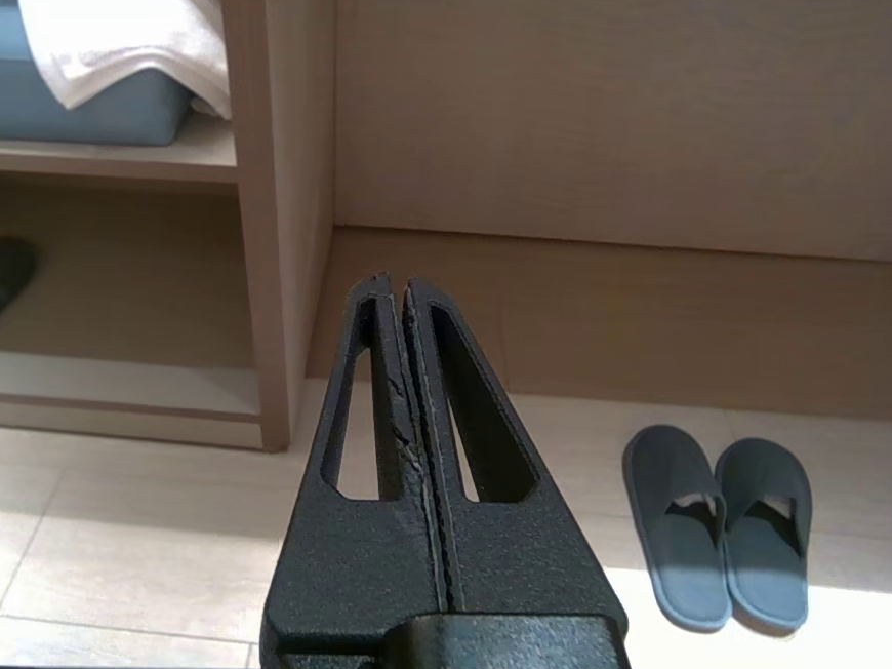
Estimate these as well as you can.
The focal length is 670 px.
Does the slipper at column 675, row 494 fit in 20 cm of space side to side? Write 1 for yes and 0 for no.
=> 1
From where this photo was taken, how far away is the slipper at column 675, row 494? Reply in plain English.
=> 79.2 cm or so.
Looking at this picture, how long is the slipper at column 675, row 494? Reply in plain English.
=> around 25.9 cm
